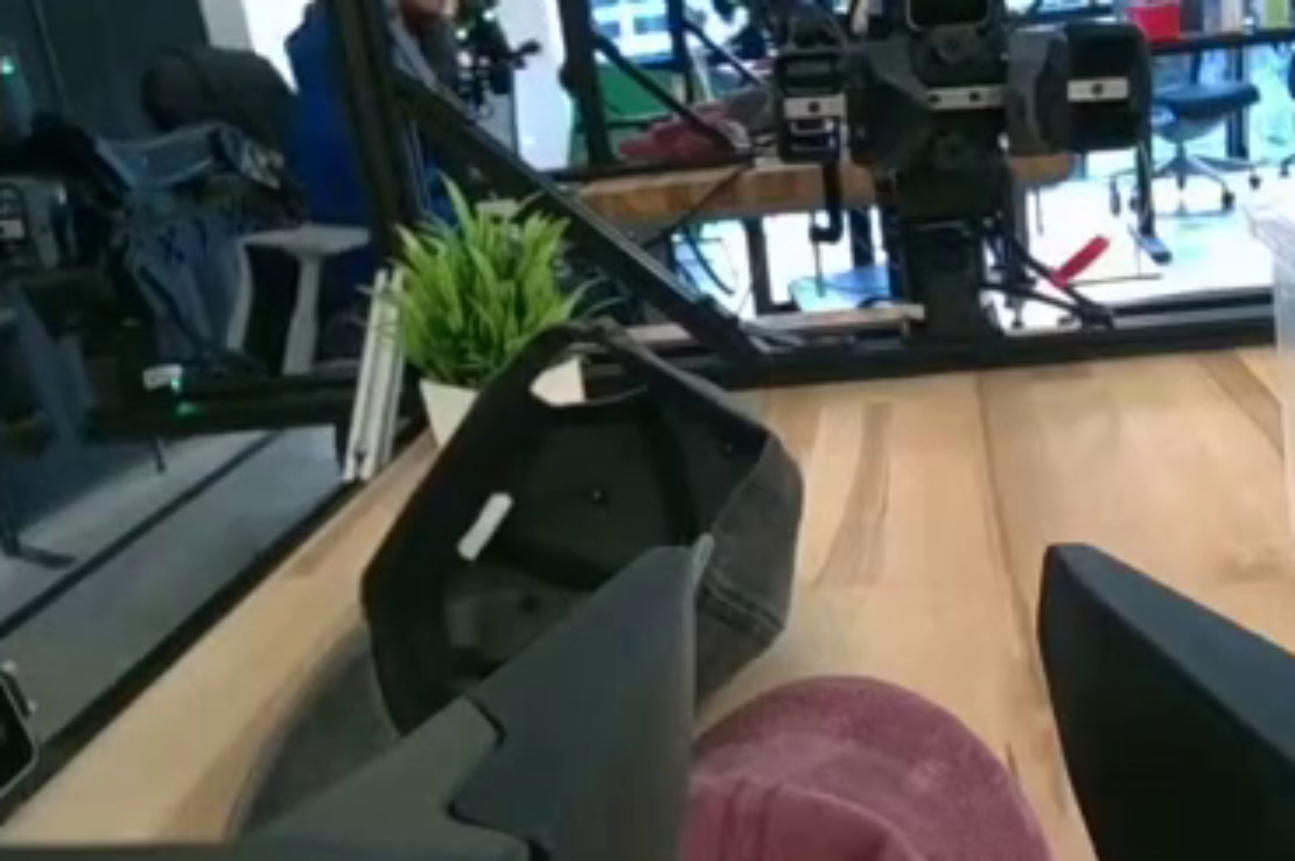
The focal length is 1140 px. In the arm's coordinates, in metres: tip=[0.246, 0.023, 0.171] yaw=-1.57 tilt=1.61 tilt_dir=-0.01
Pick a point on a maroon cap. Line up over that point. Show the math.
Maroon cap: pixel (841, 806)
Spot straight below the gripper: below the image
Gap right in the image ≈ -0.016 m
Gap up in the image ≈ 0.110 m
Image right, in the arm's axes = (cos(yaw), sin(yaw)) = (cos(-1.57), sin(-1.57)) = (0.001, -1.000)
Image up, in the arm's axes = (-sin(yaw), cos(yaw)) = (1.000, 0.001)
Move = gap right * image right + gap up * image up = -0.016 * (0.001, -1.000) + 0.110 * (1.000, 0.001) = (0.110, 0.016) m
Goal = tip + move = (0.246, 0.023) + (0.110, 0.016) = (0.356, 0.039) m
Distance to move = sqrt(0.110^2 + 0.016^2) = 0.111 m
Lined up before moving (within 0.02 m)? 0.111 >= 0.02, so no
